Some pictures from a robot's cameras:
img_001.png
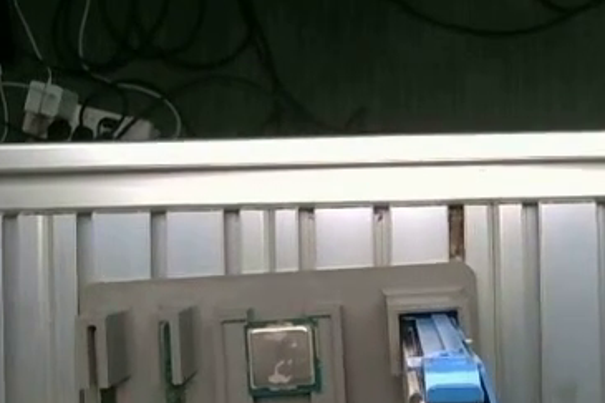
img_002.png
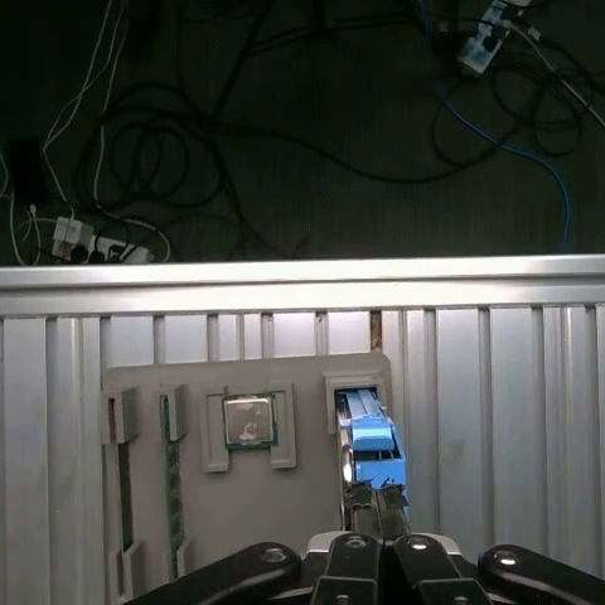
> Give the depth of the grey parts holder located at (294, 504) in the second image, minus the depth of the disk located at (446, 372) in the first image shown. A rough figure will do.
6 inches
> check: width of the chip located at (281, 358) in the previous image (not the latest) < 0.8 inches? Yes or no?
no
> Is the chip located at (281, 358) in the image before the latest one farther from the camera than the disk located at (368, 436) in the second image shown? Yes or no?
yes
